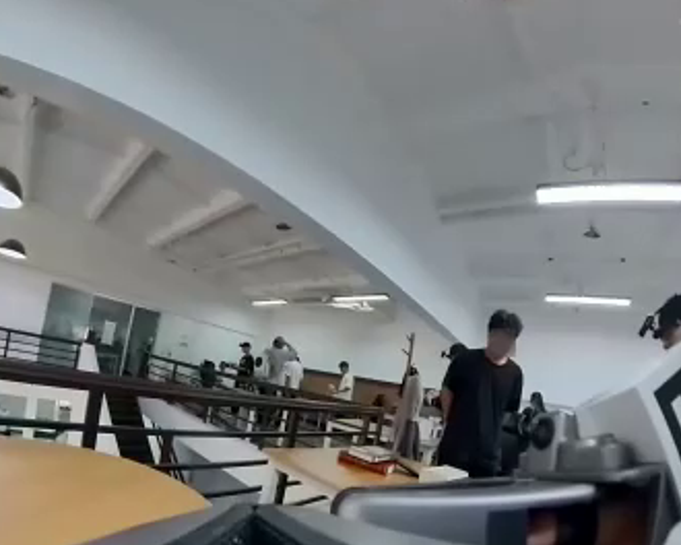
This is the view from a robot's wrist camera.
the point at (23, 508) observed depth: 0.9 feet.
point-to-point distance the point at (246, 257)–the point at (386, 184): 10.8 feet.
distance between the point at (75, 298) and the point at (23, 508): 20.0 feet.
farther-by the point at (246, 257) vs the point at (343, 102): 9.7 feet.
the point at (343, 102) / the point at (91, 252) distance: 16.8 feet.
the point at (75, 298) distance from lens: 15.0 feet.
